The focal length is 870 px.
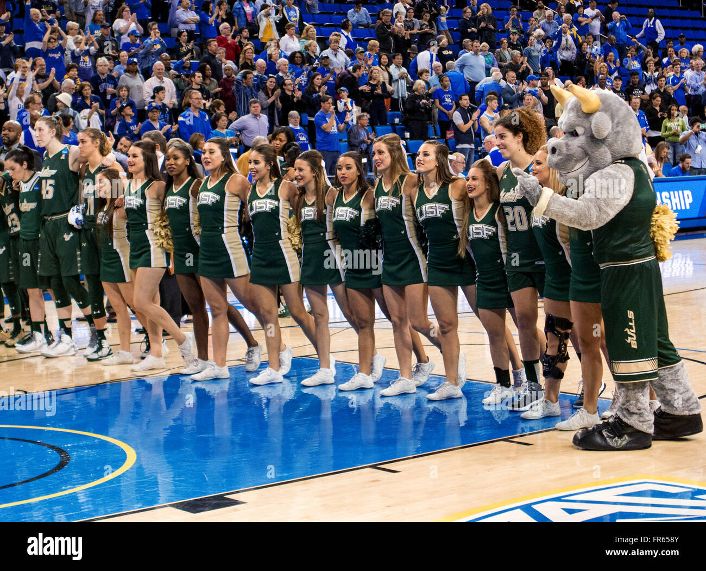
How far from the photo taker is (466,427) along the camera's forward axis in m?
5.75

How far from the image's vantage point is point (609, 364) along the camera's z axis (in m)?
5.09

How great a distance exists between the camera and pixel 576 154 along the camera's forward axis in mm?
5004

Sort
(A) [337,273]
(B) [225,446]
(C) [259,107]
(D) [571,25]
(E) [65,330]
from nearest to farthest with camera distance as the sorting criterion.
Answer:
1. (B) [225,446]
2. (A) [337,273]
3. (E) [65,330]
4. (C) [259,107]
5. (D) [571,25]

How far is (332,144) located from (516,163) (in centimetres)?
938

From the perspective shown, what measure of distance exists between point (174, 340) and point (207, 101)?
20.2 ft

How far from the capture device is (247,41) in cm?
1659

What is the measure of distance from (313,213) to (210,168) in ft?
3.37

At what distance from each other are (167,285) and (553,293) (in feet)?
16.7

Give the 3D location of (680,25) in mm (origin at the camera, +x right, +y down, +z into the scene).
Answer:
(10188, -8091, 26984)

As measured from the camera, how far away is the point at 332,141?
49.3 feet

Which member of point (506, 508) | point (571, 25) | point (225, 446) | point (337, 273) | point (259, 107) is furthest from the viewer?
point (571, 25)

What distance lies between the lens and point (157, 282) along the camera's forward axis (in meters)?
7.77

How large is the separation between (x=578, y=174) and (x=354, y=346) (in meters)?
4.26

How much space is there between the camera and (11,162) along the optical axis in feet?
29.1

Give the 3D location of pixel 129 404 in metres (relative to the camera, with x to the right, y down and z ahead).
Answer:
(-1.73, 0.93, 6.73)

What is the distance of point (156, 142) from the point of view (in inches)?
318

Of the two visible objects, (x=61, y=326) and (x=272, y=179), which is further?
(x=61, y=326)

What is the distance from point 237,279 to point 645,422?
12.3ft

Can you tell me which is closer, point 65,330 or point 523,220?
point 523,220

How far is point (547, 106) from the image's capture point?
18281 millimetres

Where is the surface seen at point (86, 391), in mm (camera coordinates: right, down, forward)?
(-2223, 880, 7219)

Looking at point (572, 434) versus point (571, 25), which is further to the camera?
point (571, 25)
